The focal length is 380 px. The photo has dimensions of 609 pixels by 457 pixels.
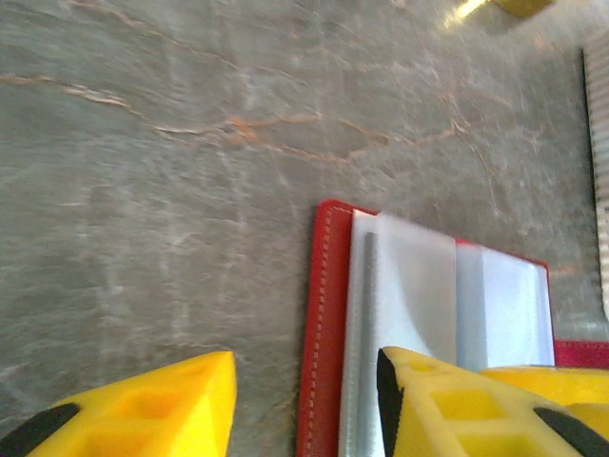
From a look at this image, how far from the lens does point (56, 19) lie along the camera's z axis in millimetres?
98

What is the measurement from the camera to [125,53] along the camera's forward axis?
107 mm

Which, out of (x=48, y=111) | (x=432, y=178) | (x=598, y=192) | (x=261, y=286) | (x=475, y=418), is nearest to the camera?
(x=475, y=418)

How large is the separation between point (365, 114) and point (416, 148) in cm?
3.2

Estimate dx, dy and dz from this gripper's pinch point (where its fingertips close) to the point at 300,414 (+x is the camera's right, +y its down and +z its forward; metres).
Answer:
(-0.001, 0.023, 0.023)

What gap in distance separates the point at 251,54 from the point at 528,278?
0.168 meters

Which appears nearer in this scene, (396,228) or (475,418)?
(475,418)

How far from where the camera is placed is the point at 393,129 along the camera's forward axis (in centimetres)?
16.6

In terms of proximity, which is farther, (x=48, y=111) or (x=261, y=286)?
(x=261, y=286)

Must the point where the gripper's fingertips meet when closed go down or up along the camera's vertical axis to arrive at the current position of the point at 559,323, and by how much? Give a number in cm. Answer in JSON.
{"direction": "down", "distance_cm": 2.1}

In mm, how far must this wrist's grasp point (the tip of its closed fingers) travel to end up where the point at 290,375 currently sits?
27

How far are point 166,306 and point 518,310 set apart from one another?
160 millimetres

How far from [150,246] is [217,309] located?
26mm

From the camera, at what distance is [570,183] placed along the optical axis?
0.264 m

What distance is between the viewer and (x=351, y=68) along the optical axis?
0.158 meters

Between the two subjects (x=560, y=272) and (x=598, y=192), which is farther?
(x=598, y=192)

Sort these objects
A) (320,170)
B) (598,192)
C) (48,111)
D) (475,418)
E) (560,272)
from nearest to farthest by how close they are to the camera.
(475,418)
(48,111)
(320,170)
(560,272)
(598,192)

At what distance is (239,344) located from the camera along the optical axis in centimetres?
11.1

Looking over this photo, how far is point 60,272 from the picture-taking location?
89mm

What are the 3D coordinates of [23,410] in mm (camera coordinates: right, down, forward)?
(-60, 40, 81)

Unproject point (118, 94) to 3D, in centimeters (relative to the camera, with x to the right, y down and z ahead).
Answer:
(-5.1, -3.8, 10.4)

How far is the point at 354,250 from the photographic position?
0.135 m

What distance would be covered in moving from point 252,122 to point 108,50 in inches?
1.82

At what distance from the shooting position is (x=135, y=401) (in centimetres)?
7.3

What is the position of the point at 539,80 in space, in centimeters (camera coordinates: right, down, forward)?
(17.1, -10.6, 26.4)

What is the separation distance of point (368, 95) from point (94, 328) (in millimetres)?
135

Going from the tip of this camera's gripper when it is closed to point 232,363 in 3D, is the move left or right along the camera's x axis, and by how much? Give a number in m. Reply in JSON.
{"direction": "left", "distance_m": 0.018}
